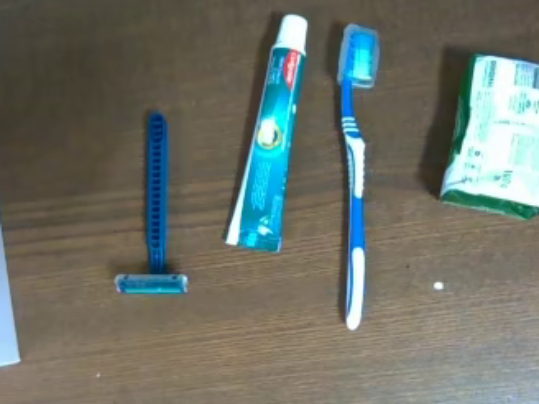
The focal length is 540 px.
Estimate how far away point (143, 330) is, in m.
0.340
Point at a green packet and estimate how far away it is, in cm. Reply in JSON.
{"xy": [495, 179], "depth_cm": 30.2}
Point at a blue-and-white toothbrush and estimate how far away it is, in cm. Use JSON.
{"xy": [360, 46], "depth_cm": 33.2}
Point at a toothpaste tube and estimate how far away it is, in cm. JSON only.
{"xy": [255, 229], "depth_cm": 33.1}
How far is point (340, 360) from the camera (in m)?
0.331
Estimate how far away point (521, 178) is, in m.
0.301
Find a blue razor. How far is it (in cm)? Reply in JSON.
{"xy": [160, 283], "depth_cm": 32.6}
